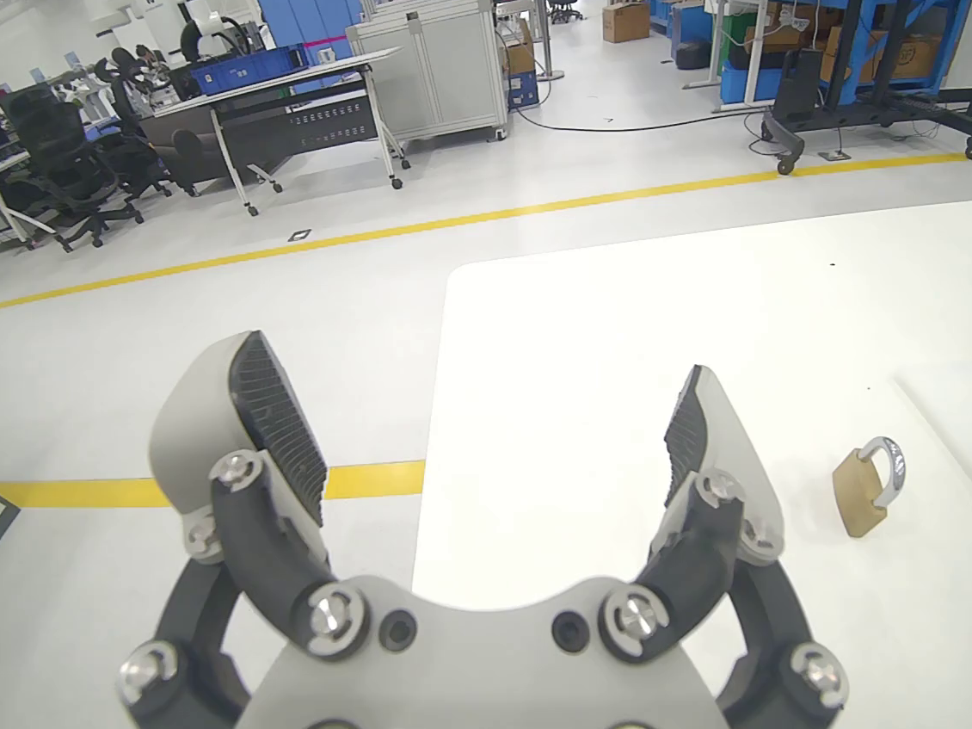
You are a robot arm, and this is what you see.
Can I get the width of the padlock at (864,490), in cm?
3.7cm

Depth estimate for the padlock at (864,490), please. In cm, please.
23.2cm

